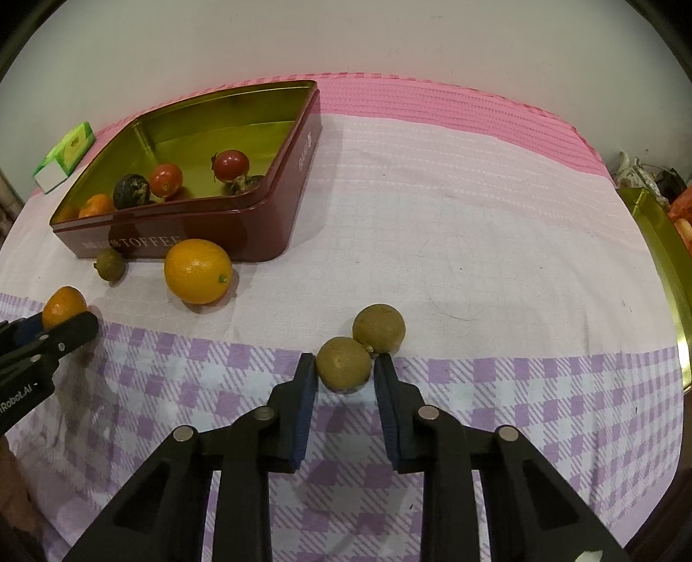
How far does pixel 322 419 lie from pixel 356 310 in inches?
2.27

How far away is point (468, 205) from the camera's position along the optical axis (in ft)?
0.593

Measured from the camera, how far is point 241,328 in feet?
0.442

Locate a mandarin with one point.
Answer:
(63,306)

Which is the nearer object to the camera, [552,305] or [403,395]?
[403,395]

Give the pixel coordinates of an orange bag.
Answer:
(685, 210)

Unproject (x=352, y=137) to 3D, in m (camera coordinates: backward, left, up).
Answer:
(-0.225, -0.006, 0.133)

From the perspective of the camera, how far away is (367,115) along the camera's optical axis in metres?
0.253

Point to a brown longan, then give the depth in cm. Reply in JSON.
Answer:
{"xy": [344, 365], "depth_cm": 10.6}

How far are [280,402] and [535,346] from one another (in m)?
0.141

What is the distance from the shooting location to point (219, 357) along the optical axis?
0.126m

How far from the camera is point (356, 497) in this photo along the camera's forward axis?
9.3 centimetres

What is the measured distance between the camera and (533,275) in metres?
0.152

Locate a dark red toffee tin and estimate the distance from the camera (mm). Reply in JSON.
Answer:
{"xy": [259, 232], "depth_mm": 136}

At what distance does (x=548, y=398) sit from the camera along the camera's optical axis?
112mm

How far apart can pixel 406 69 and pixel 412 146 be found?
21.9cm

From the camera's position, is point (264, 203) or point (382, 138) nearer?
point (264, 203)

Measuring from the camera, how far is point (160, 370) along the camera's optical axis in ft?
0.395

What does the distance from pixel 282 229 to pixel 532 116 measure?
1.380 ft

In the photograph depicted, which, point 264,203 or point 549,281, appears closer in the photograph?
point 264,203

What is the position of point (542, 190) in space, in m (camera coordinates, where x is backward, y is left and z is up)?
(-0.200, -0.190, 0.090)
